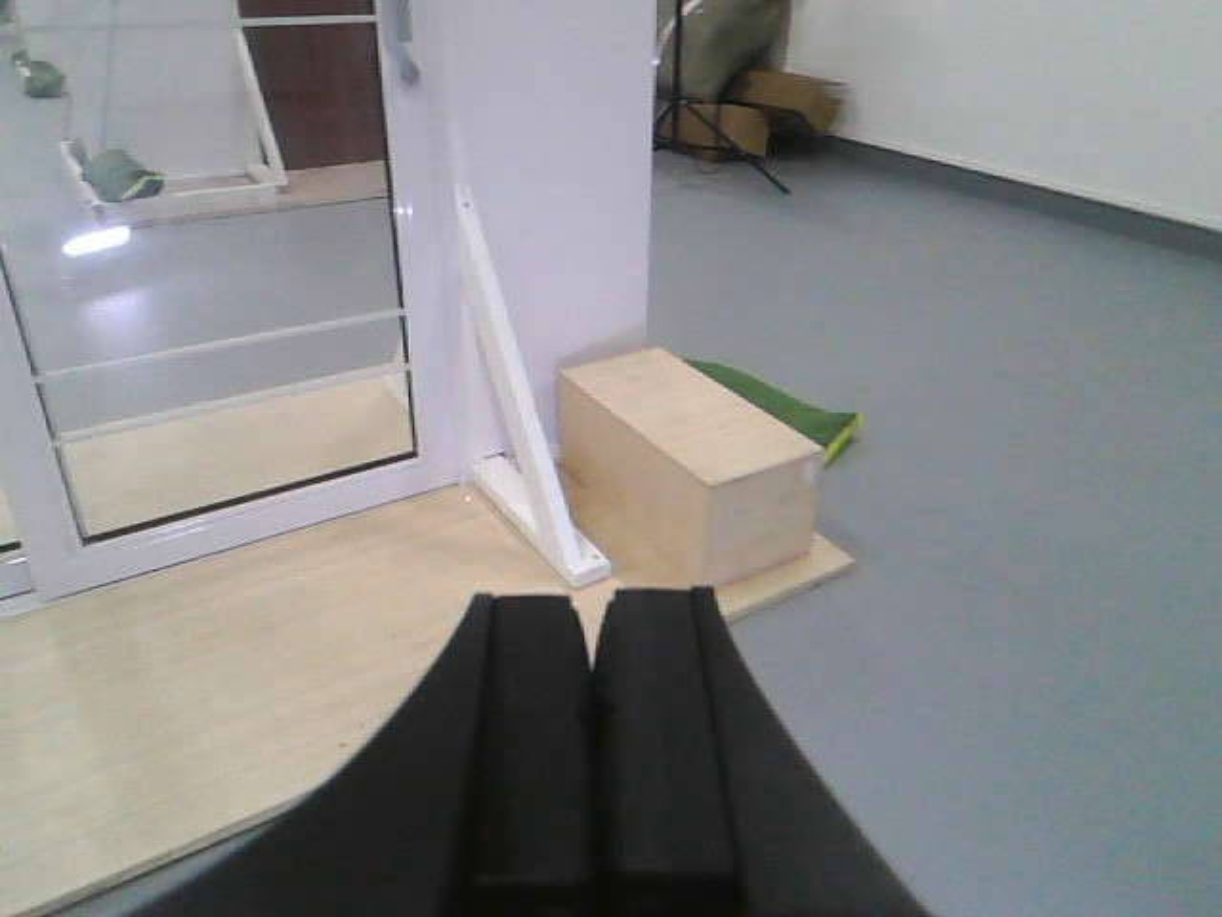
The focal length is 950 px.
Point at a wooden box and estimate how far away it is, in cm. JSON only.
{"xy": [688, 469], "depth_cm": 149.5}
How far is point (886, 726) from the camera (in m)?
1.324
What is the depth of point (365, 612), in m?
1.491
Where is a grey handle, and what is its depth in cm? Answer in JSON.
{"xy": [403, 48], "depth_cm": 144.9}
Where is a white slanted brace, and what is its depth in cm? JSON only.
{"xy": [520, 430], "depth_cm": 158.2}
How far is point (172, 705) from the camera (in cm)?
131.5
